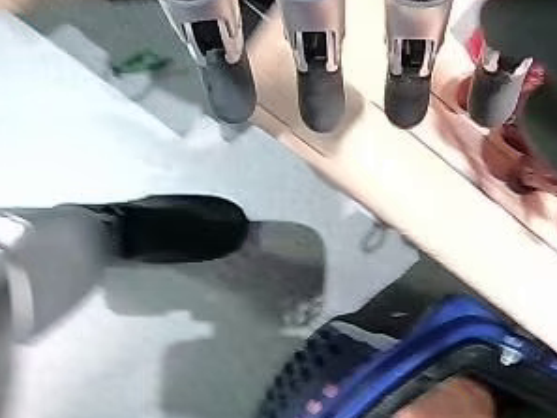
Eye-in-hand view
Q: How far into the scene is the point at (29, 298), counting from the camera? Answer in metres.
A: 0.30 metres, roughly.
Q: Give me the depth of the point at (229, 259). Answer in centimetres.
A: That's 62 centimetres.
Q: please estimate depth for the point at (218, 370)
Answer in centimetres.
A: Estimated at 63 centimetres.
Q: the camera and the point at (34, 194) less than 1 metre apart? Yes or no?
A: Yes.
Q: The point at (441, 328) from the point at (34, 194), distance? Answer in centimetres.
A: Roughly 46 centimetres.
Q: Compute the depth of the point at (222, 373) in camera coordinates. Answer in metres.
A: Maybe 0.63 metres.
